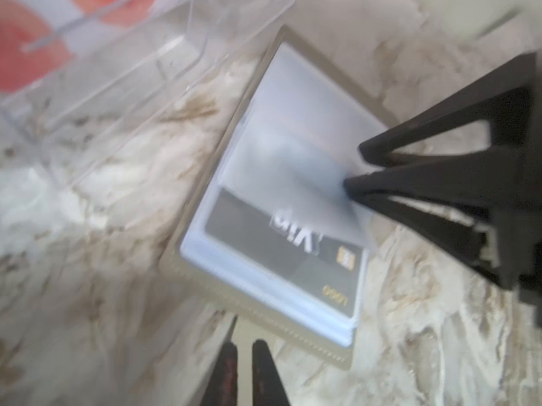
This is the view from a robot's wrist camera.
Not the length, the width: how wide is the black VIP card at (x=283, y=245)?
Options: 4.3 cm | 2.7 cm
2.7 cm

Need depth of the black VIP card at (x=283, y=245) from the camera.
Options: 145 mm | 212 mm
145 mm

